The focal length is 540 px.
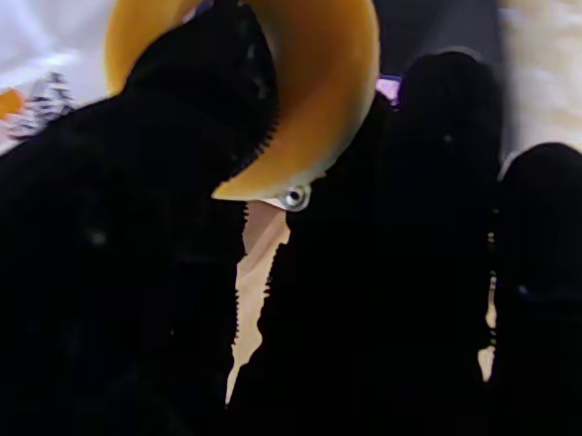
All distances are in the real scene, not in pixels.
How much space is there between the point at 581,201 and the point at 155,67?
8.2 centimetres

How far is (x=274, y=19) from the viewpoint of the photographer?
10.5 centimetres

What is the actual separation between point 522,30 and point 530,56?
0.01 meters

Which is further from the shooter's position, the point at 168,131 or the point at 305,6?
the point at 305,6

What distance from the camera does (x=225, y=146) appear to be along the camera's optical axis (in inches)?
3.26

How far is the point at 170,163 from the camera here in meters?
0.07

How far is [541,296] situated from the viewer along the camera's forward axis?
0.11 m

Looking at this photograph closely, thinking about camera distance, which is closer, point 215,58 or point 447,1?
point 215,58

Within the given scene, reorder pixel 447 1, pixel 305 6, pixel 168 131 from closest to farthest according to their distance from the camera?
1. pixel 168 131
2. pixel 305 6
3. pixel 447 1

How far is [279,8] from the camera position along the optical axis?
105 millimetres

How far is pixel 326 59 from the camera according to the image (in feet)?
0.35

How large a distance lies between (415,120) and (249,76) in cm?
3.5

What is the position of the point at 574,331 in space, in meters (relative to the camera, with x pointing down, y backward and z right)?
(0.022, -0.108, 0.055)

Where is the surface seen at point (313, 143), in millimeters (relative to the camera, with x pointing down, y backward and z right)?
(-15, -111, 4)

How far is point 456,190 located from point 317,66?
0.04 meters

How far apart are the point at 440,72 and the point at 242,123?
43 mm

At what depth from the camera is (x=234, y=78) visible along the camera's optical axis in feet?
0.29

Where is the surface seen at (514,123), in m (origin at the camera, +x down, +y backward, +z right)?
(-0.049, -0.287, 0.115)

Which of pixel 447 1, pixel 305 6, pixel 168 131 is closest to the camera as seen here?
pixel 168 131

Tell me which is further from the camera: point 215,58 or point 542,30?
point 542,30

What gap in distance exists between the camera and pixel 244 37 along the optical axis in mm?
91

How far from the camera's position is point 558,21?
0.731 ft

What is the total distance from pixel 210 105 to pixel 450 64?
1.97 inches
